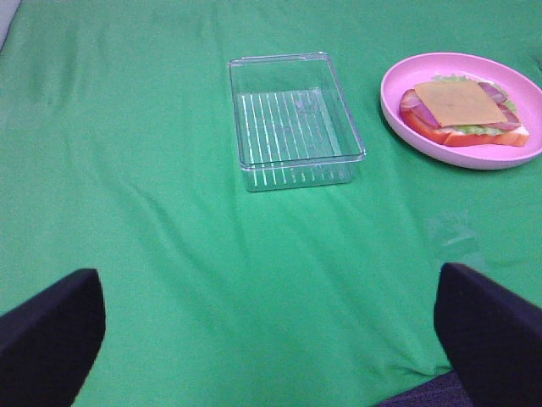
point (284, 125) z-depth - 53.3cm
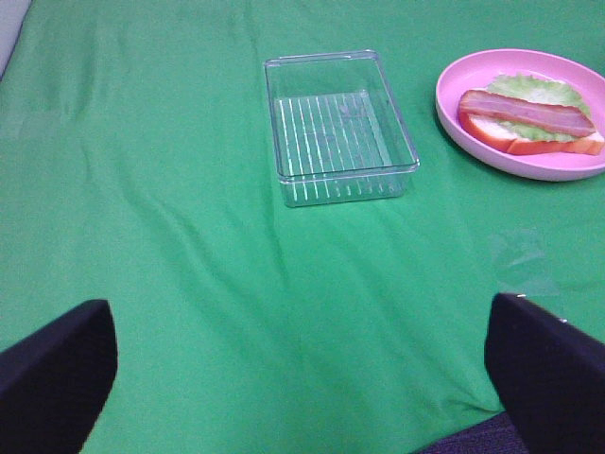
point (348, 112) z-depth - 55.5cm
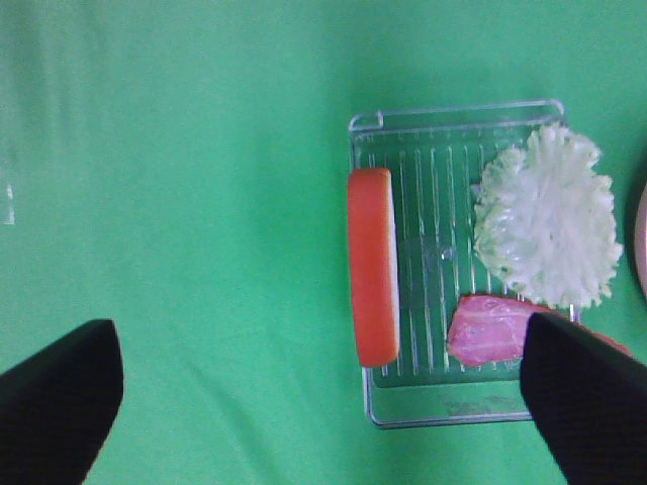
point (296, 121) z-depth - 35.9cm
